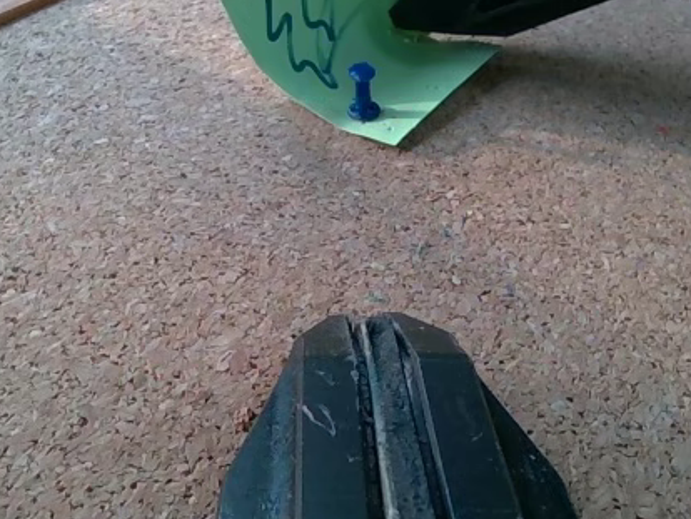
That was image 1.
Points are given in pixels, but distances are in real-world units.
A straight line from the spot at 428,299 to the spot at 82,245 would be 7cm long.
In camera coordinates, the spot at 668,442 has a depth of 10cm.
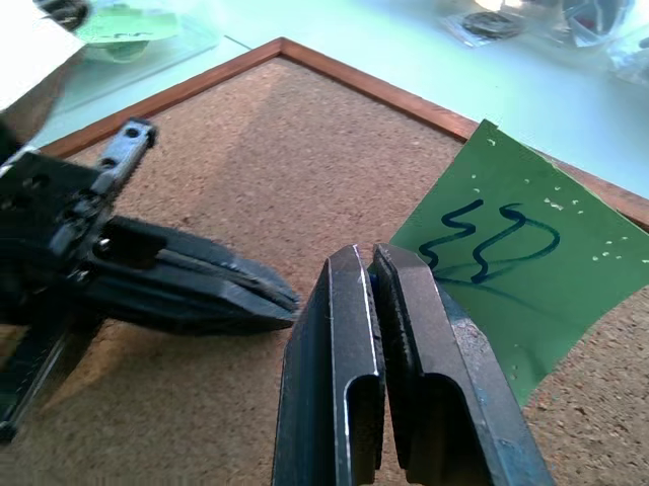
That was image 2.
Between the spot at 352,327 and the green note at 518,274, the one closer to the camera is the spot at 352,327.
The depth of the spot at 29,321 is 14cm.
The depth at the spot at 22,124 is 11cm.
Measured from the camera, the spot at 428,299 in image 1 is 12cm away.
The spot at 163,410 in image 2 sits 14cm from the camera.
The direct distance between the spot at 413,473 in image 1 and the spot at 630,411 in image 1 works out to 6cm.
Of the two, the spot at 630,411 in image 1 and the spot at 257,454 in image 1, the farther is the spot at 630,411 in image 1.
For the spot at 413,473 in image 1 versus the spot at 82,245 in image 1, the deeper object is the spot at 82,245 in image 1.
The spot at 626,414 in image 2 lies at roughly 13cm from the camera.
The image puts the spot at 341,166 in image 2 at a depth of 22cm.
